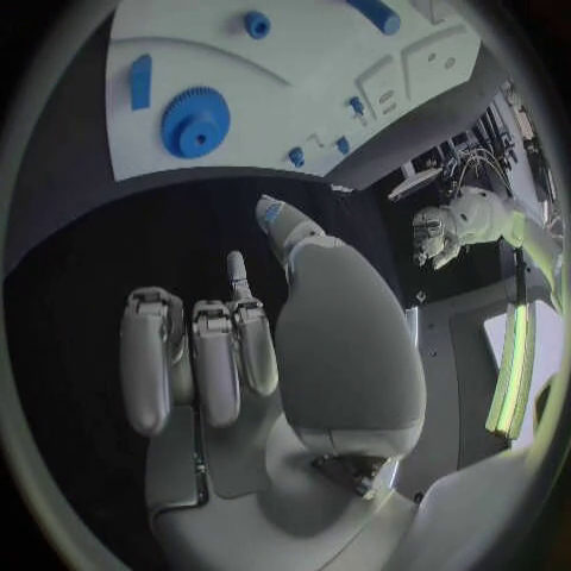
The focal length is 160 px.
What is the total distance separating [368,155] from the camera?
33.1 centimetres

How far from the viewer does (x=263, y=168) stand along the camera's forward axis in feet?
0.757

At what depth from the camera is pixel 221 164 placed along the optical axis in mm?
178

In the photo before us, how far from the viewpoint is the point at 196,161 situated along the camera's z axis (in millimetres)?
148

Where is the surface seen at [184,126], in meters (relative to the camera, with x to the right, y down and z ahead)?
(-0.074, -0.097, 0.087)

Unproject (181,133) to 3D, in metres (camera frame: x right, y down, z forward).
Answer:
(-0.078, -0.094, 0.089)

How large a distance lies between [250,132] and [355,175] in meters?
0.436

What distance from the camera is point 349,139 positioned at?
240 millimetres

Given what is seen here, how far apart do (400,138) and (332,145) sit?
23.3 cm

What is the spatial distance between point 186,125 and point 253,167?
0.141m

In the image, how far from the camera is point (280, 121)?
0.153m

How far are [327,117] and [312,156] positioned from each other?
0.285ft

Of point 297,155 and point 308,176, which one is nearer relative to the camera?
point 297,155

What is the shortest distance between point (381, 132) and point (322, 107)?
19.4cm

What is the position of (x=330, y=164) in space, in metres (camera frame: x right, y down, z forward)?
(0.110, -0.216, 0.316)

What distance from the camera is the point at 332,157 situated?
11.29 inches

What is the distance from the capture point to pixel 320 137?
21.0cm

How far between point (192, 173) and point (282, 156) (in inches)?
5.39

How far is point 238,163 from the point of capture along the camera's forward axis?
0.631ft

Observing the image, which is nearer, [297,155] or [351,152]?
[297,155]
